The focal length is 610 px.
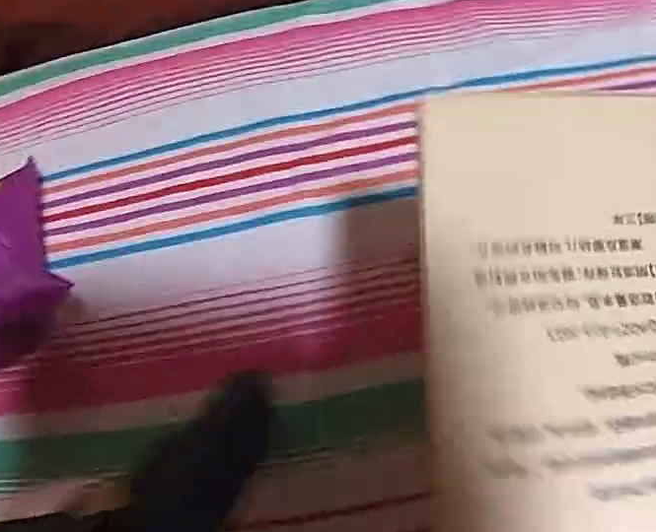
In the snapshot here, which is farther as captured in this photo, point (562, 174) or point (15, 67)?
point (15, 67)

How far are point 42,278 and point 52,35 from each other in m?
0.117

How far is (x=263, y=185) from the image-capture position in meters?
0.156

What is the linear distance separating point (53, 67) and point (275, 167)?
0.108m

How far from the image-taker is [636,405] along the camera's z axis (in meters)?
0.070

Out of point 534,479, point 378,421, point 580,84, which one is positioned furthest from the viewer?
point 580,84

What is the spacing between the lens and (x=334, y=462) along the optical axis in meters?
0.124

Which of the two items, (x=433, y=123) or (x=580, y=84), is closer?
(x=433, y=123)

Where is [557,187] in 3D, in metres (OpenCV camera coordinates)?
(0.034, -0.012, 0.086)

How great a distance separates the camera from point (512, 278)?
0.081 metres

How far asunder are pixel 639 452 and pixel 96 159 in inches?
6.27

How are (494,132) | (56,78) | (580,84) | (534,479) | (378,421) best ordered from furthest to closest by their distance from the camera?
1. (56,78)
2. (580,84)
3. (378,421)
4. (494,132)
5. (534,479)

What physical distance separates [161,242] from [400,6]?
0.342ft

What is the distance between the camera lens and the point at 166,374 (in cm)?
13.8

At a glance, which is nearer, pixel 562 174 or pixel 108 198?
pixel 562 174

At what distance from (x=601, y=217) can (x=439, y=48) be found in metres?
0.104

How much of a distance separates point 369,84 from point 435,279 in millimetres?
98

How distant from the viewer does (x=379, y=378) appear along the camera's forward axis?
130 millimetres

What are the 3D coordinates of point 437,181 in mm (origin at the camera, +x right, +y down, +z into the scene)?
(16, -13, 90)

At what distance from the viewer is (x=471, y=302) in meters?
0.081

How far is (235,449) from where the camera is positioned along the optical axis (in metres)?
0.105

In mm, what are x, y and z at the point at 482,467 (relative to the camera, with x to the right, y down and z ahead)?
(18, 26, 71)

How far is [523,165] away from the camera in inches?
3.47
